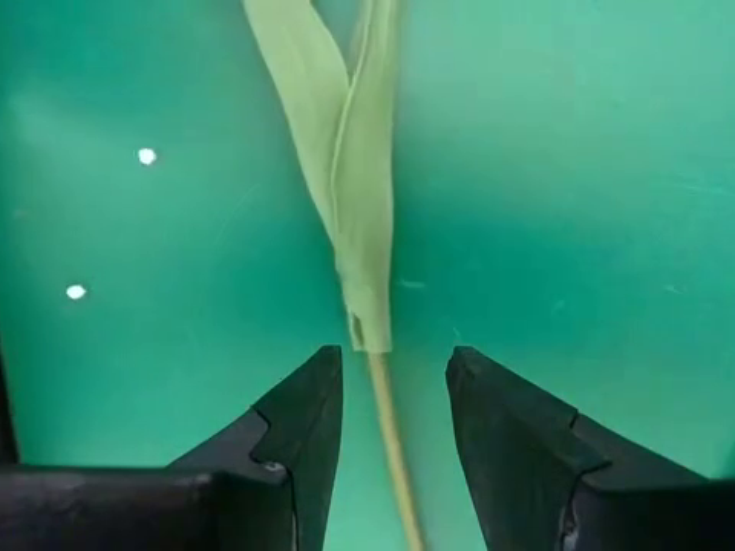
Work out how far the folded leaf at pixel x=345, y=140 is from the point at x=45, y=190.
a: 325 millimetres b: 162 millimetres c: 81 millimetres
c: 81 millimetres
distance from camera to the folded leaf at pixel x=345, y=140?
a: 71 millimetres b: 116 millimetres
b: 116 millimetres
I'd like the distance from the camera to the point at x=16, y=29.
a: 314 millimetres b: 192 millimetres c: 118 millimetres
c: 118 millimetres
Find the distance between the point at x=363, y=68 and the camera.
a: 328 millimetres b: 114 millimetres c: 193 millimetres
b: 114 millimetres
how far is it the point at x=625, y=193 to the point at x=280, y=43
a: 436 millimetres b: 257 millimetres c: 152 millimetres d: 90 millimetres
d: 90 millimetres
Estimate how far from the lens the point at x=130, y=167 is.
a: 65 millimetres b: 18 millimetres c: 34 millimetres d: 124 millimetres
d: 124 millimetres
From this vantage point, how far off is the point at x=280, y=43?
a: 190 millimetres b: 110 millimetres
b: 110 millimetres
